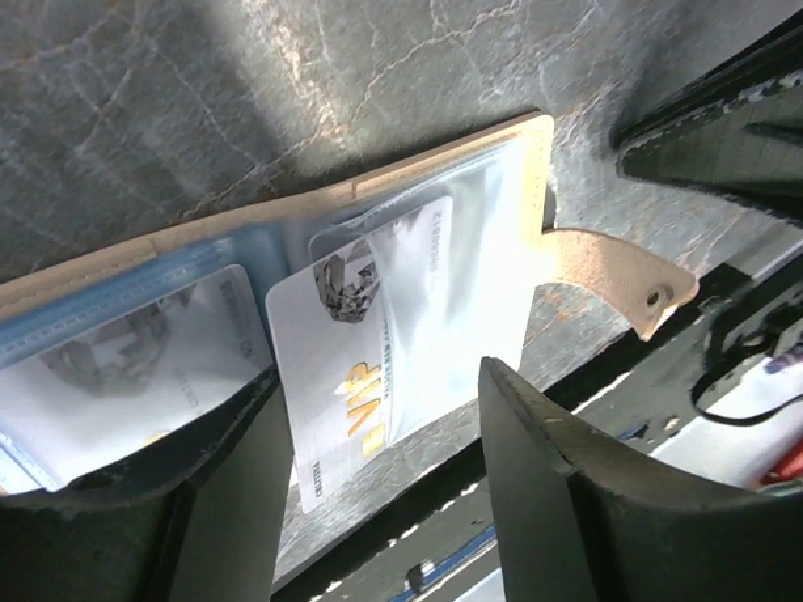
**Question:** Sideways adjustment for the card seen at (338,322)? [centimeters]
**Answer:** 1.2 cm left

